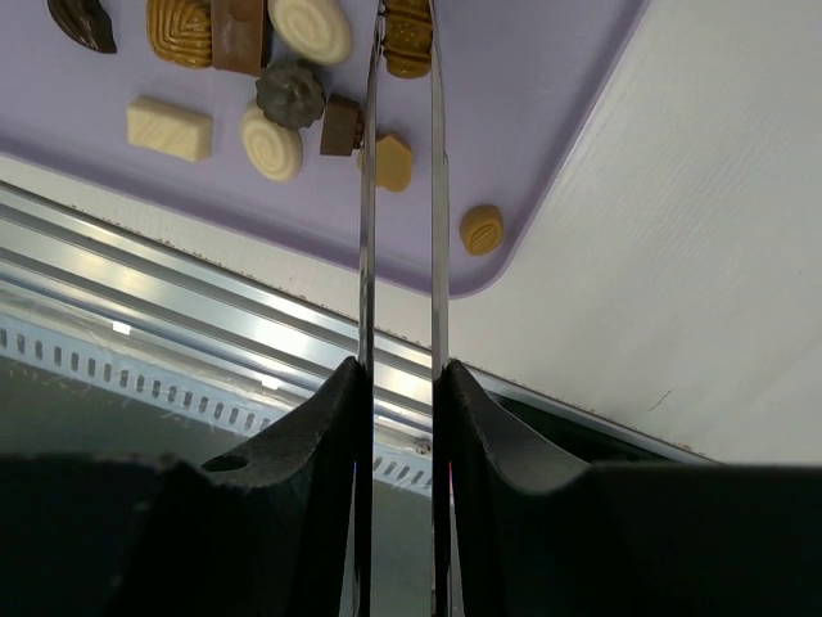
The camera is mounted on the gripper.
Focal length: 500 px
the lilac tray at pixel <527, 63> horizontal side vs hand	Right
the dark chocolate at pixel <289, 90> lateral offset from the jaws	Left by 5.1 centimetres
